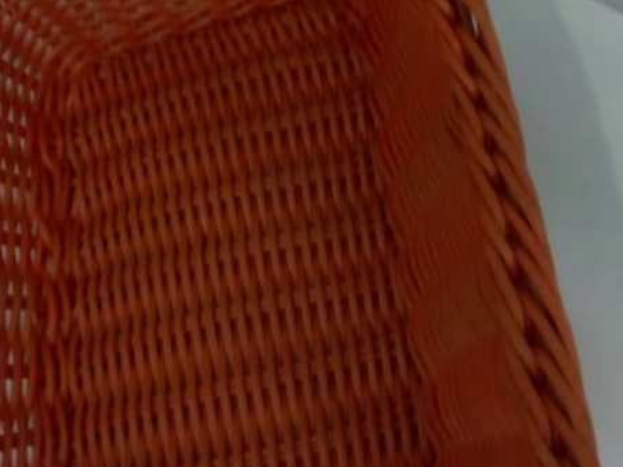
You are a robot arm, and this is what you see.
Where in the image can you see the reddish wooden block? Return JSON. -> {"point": null}
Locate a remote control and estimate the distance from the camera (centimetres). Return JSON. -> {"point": null, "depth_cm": null}
